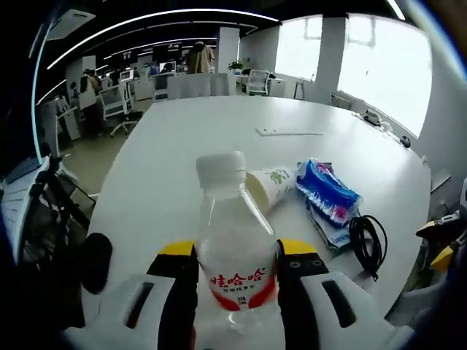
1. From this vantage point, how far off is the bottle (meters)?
about 0.081 m
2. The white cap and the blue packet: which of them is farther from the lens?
the blue packet
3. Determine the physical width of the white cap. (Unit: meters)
about 0.016 m
